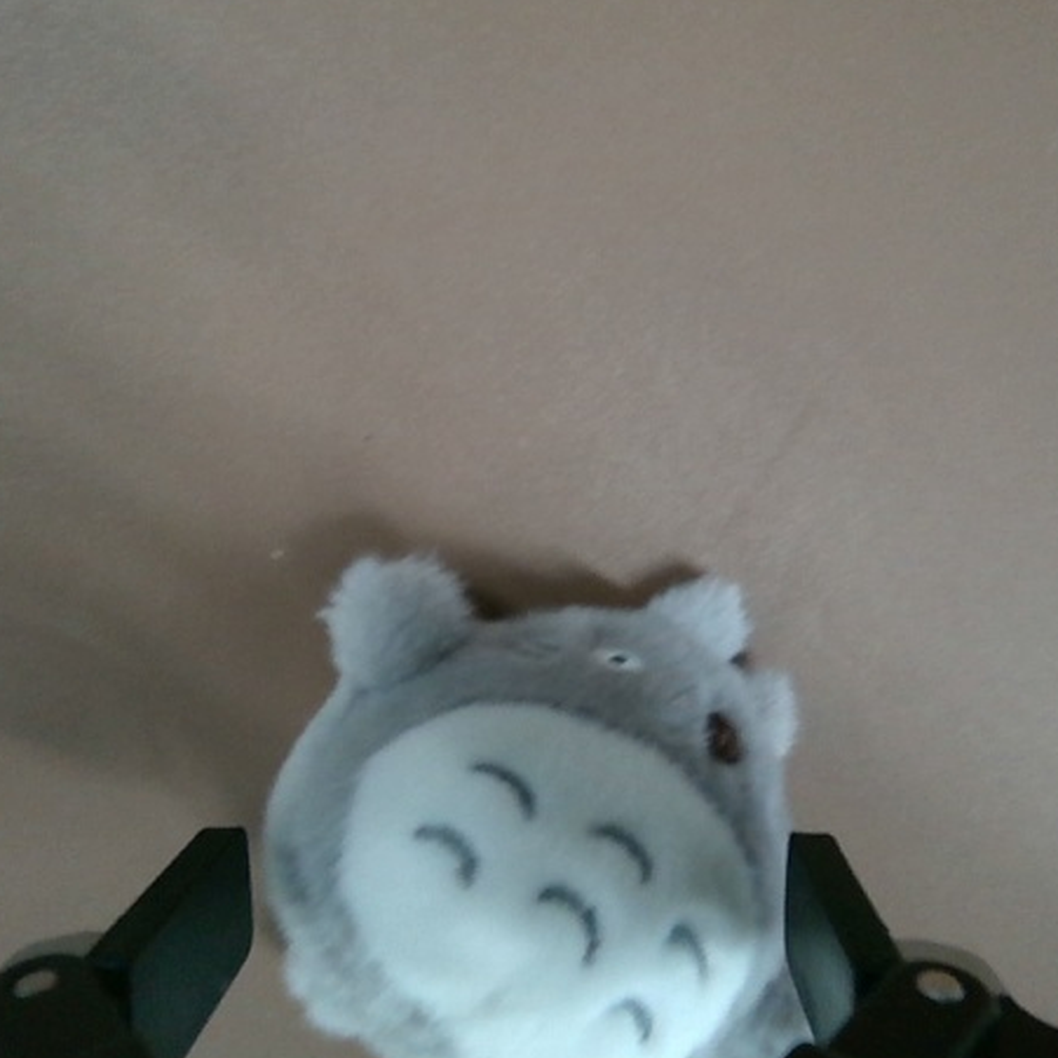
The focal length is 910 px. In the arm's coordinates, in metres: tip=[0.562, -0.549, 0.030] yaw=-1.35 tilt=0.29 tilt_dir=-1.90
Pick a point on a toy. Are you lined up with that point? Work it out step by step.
Toy: at (533, 859)
Where the gripper would land: (518, 884)
Offset right in the image ≈ 0.000 m
Offset up in the image ≈ 0.014 m
Image right, in the arm's axes = (cos(yaw), sin(yaw)) = (cos(-1.35), sin(-1.35)) = (0.219, -0.976)
Image up, in the arm's axes = (-sin(yaw), cos(yaw)) = (0.976, 0.219)
Move = offset right × image right + offset up × image up = 0.000 × (0.219, -0.976) + 0.014 × (0.976, 0.219) = (0.014, 0.003) m
Goal = tip + move = (0.562, -0.549) + (0.014, 0.003) = (0.576, -0.546) m
Length of the move = √(0.014² + 0.003²) = 0.014 m
Lined up (within 0.02 m)? 0.014 < 0.02, so yes
